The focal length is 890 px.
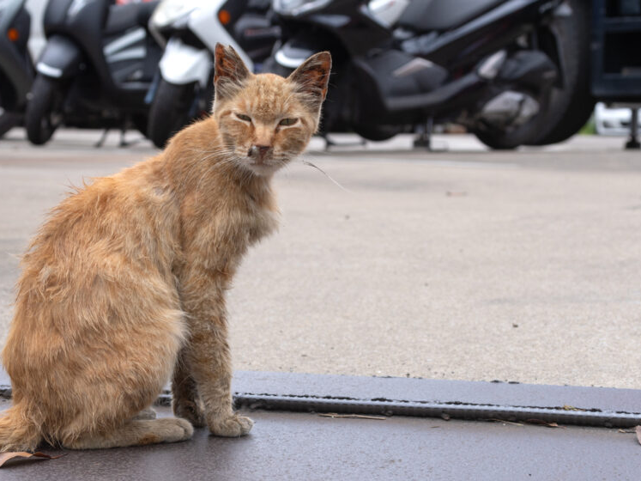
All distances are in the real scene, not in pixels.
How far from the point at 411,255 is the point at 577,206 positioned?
2.45 m

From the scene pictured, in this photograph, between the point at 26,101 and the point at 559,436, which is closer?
the point at 559,436

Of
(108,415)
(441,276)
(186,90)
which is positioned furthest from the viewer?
(186,90)

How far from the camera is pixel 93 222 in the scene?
247 centimetres

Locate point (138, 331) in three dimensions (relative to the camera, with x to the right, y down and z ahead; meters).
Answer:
(-0.48, 0.24, 2.35)

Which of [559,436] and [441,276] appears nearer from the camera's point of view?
[559,436]

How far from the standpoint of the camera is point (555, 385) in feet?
9.64

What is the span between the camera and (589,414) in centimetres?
263

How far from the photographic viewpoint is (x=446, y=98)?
11.5 metres

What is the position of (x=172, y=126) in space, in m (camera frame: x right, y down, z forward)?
(-1.90, -1.46, 11.32)

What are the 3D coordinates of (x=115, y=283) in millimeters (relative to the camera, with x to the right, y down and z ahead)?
(-552, 114, 2377)

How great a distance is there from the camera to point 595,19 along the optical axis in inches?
477

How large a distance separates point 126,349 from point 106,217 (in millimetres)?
391

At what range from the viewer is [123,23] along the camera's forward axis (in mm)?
12670

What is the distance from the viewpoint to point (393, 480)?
2.23 meters

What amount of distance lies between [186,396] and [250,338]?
0.88 m

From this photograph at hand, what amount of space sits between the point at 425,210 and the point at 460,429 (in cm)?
457

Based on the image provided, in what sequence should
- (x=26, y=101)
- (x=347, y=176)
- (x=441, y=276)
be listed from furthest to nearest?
(x=26, y=101) > (x=347, y=176) > (x=441, y=276)

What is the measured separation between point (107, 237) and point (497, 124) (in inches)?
419

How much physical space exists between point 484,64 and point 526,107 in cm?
93

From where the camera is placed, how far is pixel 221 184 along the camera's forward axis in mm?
2555

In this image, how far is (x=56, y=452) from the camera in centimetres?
238

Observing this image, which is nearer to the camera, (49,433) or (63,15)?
(49,433)
